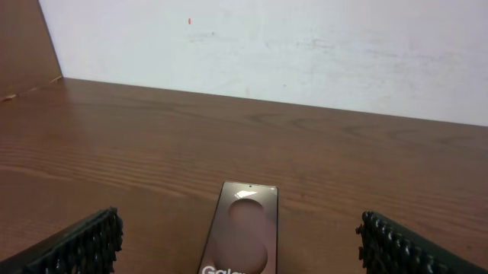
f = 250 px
Operator: How far forward, along the gripper's axis, is the point @ column 243, row 227 from the tips of the jaws?
Robot: 5.5 inches
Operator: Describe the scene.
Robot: A dark brown wooden surface stretches out in front of a plain white wall. A dark, flat box with rounded brown shapes on top and pale lettering lies near the bottom center. Black ridged gripper fingers show at the lower left and right.
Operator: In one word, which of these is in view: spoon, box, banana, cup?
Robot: Box
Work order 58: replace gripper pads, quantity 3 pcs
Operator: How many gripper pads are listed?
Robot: 3 pcs
